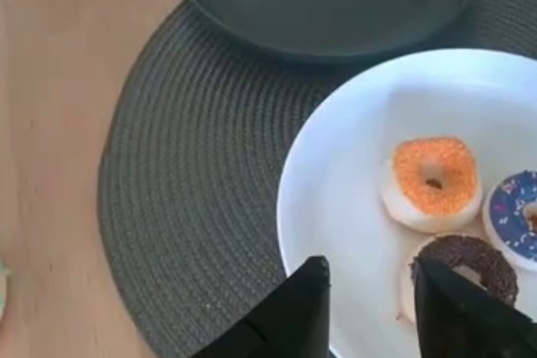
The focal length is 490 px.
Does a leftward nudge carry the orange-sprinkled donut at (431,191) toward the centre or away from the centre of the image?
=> toward the centre
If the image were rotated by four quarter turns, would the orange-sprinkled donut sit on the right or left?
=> right
